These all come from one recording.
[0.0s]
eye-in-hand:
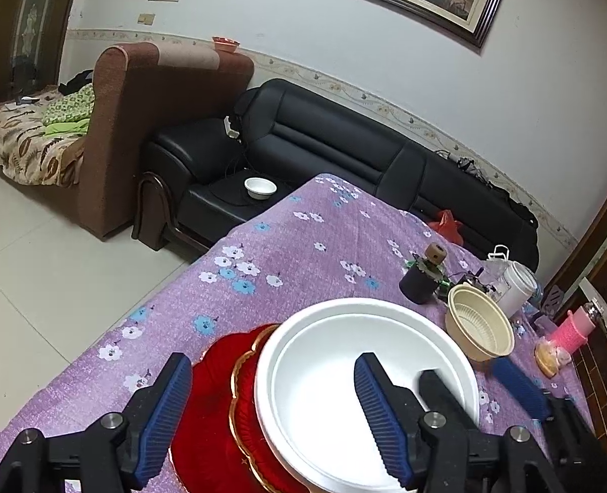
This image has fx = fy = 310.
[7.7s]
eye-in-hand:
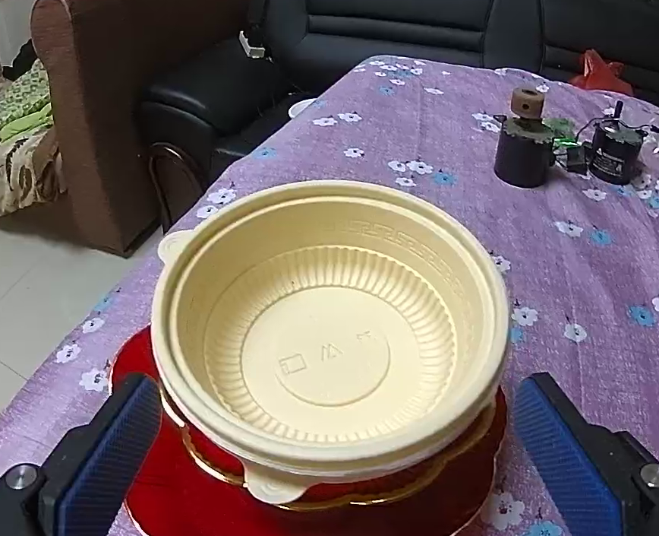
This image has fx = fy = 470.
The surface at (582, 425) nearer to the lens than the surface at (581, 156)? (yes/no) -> yes
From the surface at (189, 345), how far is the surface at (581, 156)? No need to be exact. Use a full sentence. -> The 3D distance between the surface at (189, 345) and the surface at (581, 156) comes to 18 inches.
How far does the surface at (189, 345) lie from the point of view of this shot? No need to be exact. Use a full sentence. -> As far as I can tell, the surface at (189, 345) is 7 inches from the camera.
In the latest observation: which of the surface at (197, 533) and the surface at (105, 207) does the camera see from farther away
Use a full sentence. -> Of the surface at (197, 533) and the surface at (105, 207), the more remote from the camera is the surface at (105, 207).
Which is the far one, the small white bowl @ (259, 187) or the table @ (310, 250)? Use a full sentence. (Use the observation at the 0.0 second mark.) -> Seen from the camera, of the small white bowl @ (259, 187) and the table @ (310, 250) the further one is the small white bowl.
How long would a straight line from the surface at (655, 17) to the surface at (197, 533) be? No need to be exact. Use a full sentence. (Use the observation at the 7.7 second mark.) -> The Euclidean distance from the surface at (655, 17) to the surface at (197, 533) measures 69 inches.
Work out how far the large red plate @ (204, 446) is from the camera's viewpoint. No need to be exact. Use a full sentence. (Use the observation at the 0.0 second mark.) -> Measured from the camera, the large red plate @ (204, 446) is 7 inches away.
